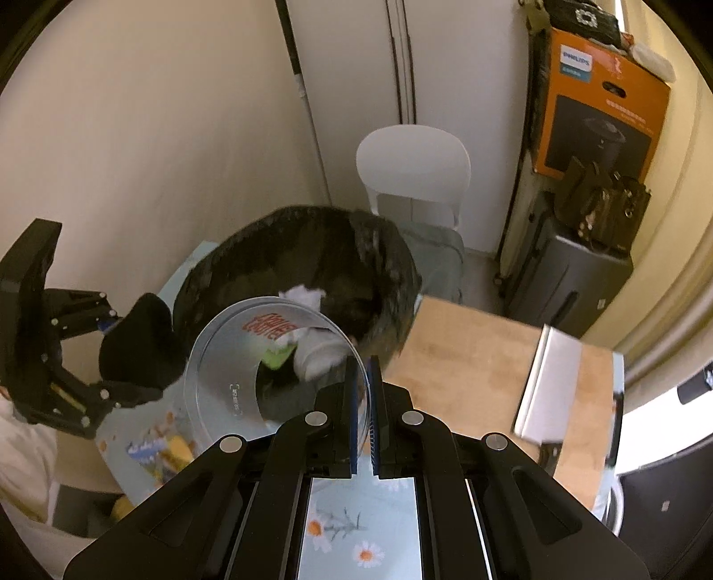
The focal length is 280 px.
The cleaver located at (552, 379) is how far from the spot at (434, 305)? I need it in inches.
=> 8.5 inches
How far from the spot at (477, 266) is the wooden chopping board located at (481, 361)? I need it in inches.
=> 46.9 inches
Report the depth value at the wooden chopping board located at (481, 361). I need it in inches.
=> 13.6 inches
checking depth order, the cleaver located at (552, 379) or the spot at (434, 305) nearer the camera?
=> The cleaver located at (552, 379)
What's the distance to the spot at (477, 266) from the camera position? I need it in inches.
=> 55.1 inches
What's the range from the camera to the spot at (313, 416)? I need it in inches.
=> 3.1 inches
